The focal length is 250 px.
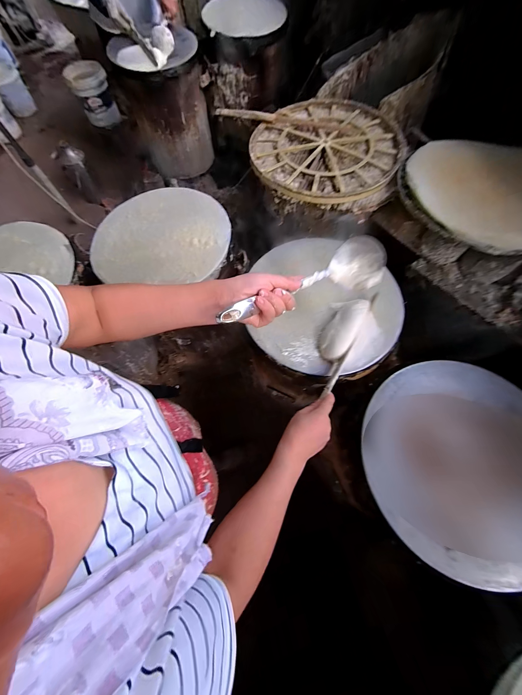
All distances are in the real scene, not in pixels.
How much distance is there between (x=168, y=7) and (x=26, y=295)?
1.696 metres

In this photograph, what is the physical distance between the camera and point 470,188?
57.0cm

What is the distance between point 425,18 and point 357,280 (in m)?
1.176

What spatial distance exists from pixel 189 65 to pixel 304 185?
0.968 metres

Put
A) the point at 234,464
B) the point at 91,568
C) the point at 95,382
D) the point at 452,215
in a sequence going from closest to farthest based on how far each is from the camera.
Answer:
the point at 91,568
the point at 95,382
the point at 452,215
the point at 234,464

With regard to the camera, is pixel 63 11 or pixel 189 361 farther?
pixel 63 11

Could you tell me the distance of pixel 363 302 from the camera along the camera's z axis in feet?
1.799

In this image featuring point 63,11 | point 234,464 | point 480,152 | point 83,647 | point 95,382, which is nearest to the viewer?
point 83,647

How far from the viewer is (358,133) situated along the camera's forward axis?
694 mm

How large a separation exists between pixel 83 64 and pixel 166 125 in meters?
1.233

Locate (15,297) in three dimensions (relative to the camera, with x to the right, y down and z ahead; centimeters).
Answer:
(-20.9, -4.3, 21.5)

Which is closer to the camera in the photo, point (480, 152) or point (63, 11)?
point (480, 152)

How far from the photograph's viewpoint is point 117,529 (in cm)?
20.4

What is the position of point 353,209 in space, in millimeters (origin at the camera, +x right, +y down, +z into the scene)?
(229, -343, 627)

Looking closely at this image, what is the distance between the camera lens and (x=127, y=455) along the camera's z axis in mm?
257

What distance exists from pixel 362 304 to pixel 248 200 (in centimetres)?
148.9

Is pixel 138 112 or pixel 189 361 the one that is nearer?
pixel 189 361

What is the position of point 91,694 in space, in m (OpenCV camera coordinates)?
(-0.089, 0.183, 0.133)

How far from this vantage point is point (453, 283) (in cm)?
60.7

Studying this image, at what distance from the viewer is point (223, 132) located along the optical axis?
1.409m

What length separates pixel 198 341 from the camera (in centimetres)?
87.9

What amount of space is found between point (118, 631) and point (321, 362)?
45.8 cm

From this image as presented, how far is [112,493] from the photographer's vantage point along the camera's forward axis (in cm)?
21.9
